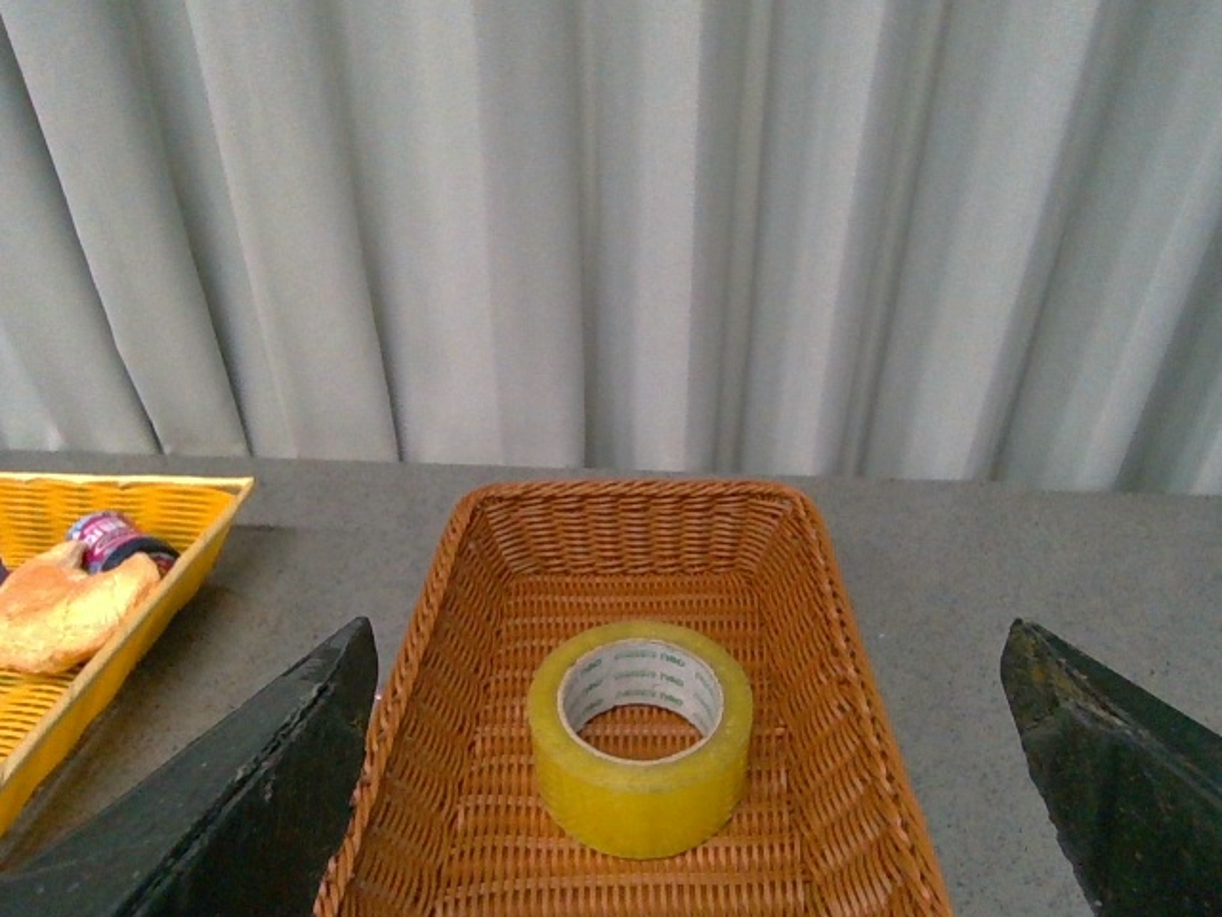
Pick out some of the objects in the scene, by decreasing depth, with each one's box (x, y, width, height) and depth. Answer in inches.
- gray curtain: [0, 0, 1222, 493]; 23.1 in
- bread: [0, 541, 160, 133]; 17.5 in
- yellow basket: [0, 474, 254, 361]; 14.8 in
- brown basket: [315, 481, 636, 436]; 14.7 in
- yellow tape roll: [529, 621, 223, 239]; 13.2 in

